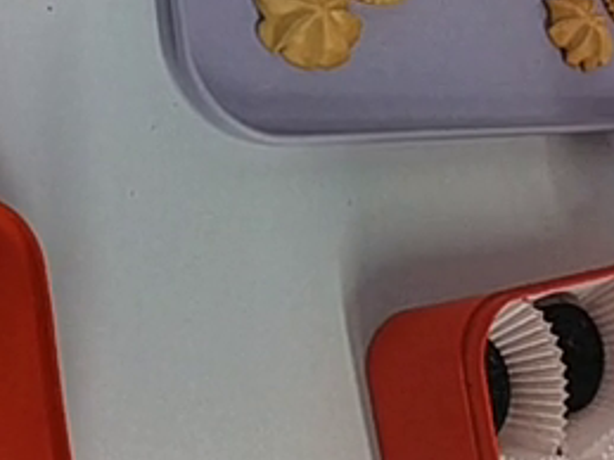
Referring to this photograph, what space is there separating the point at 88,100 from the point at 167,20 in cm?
4.3

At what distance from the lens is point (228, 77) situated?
0.280 metres

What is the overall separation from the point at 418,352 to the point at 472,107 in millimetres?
120

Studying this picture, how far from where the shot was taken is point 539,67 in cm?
36.1

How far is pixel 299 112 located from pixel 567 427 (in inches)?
6.47

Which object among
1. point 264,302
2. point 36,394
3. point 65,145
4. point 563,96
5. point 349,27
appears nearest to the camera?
point 36,394

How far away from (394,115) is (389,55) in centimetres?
2.5

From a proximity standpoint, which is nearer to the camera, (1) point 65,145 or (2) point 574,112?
(1) point 65,145

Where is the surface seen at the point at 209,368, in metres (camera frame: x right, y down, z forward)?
(-0.031, 0.045, 0.259)

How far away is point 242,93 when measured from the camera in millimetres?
281

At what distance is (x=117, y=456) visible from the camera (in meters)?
0.238

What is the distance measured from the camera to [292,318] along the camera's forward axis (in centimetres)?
27.7

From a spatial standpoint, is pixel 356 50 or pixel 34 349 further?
pixel 356 50

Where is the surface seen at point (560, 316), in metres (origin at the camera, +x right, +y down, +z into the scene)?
(0.103, 0.037, 0.319)

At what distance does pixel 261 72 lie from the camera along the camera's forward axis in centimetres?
28.6

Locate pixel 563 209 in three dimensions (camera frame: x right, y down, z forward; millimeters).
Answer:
(116, -7, 354)

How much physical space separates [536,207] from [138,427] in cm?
19.7

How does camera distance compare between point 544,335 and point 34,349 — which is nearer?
point 34,349

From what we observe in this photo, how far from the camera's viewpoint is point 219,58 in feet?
0.914

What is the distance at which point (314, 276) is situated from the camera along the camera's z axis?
0.284 meters

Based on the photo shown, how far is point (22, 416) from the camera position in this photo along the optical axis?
22.3cm

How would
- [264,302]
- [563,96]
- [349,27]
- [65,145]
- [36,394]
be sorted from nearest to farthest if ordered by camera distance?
[36,394] < [65,145] < [264,302] < [349,27] < [563,96]

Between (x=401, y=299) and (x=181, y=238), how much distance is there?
0.290ft
